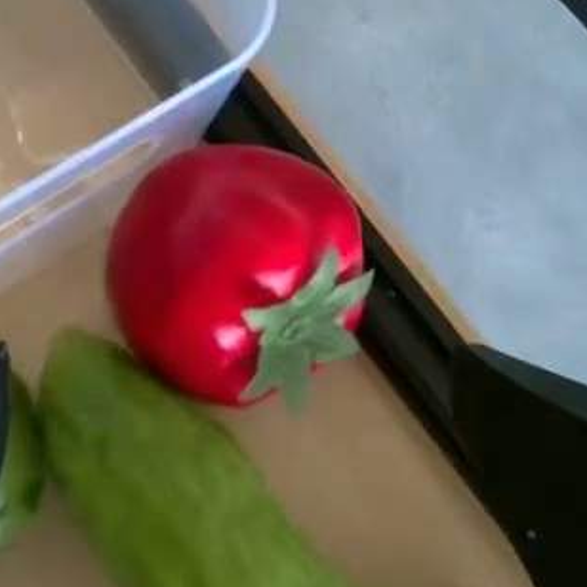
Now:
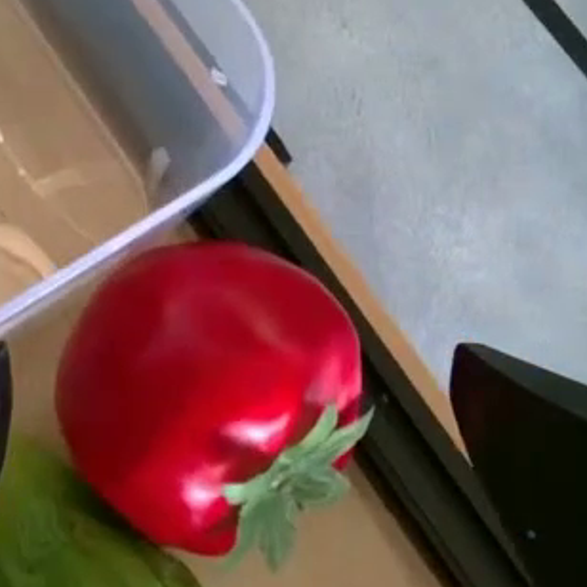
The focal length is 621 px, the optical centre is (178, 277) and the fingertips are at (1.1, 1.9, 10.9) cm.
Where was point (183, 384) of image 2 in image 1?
[210, 242]
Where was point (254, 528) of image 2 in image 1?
[274, 370]
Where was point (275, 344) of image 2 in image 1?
[285, 208]
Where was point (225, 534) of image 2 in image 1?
[249, 364]
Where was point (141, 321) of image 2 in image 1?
[175, 199]
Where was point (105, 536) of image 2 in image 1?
[149, 389]
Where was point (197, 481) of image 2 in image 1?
[224, 322]
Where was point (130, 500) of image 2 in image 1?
[169, 346]
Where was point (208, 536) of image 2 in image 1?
[235, 371]
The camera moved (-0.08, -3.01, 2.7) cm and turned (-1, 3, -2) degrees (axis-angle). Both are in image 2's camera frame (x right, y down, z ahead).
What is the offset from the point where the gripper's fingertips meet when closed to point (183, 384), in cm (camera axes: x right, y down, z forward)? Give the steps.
In image 1: (210, 242)
Lens distortion: small
Corrected for the turn = (210, 242) rotated by (1, -3, 2) degrees = (179, 232)
Shift in y = 232 - 384 = -152 px
Pixels from centre = 232 - 277 = -45 px
Depth = (focal length * move down - pixels from centre * move ahead) / shift = (621 * (-3.01) - (-45) * 2.7) / (-152) = (-1869.21 - (-121.5)) / (-152) = -1747.71 / (-152) = 11.5 cm
Right of the camera = (x - centre x) * depth / focal length = (183 - 178) * 11.5 / 621 = 0.1 cm
Down from the camera = (y - centre y) * depth / focal length = (384 - 277) * 11.5 / 621 = 2.0 cm
From the fingertips = (right, down, depth) - fingertips = (0.1, 2.0, 11.5) - (1.1, 1.9, 10.9) = (-1.0, 0.1, 0.6) cm
Between the fingers? yes
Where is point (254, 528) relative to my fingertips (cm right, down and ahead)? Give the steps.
In image 1: (274, 370)
Lens distortion: small
Corrected for the turn = (274, 370) rotated by (1, -3, 2) degrees = (238, 361)
Shift in y = 361 - 528 = -167 px
Pixels from centre = 361 - 277 = 84 px
Depth = (focal length * move down - pixels from centre * move ahead) / shift = (621 * (-3.01) - 84 * 2.7) / (-167) = (-1869.21 - 226.8) / (-167) = -2096.01 / (-167) = 12.6 cm
Right of the camera = (x - centre x) * depth / focal length = (254 - 178) * 12.6 / 621 = 1.5 cm
Down from the camera = (y - centre y) * depth / focal length = (528 - 277) * 12.6 / 621 = 5.1 cm
From the fingertips = (right, down, depth) - fingertips = (1.5, 5.1, 12.6) - (1.1, 1.9, 10.9) = (0.4, 3.2, 1.7) cm
Between the fingers? no
